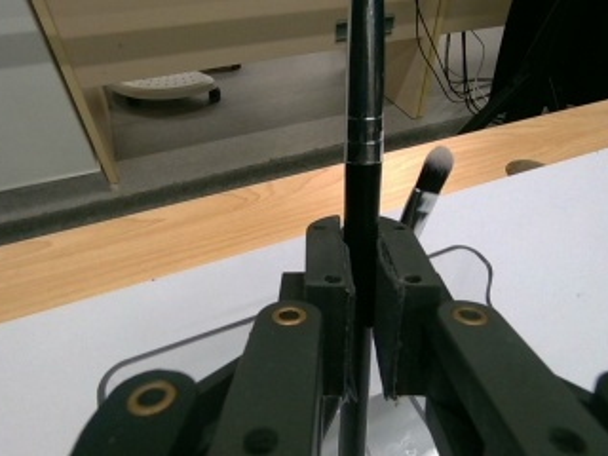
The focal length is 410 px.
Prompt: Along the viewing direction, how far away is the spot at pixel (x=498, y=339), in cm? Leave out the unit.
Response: 6.4

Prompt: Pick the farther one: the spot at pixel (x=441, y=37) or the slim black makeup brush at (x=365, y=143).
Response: spot at pixel (x=441, y=37)

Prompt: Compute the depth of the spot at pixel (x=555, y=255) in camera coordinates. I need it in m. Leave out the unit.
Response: 0.281

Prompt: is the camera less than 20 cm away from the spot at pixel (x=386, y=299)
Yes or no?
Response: Yes

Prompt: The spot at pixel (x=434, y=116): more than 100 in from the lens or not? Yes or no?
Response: No

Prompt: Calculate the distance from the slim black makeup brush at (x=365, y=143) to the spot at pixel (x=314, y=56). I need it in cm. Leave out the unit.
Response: 221.9

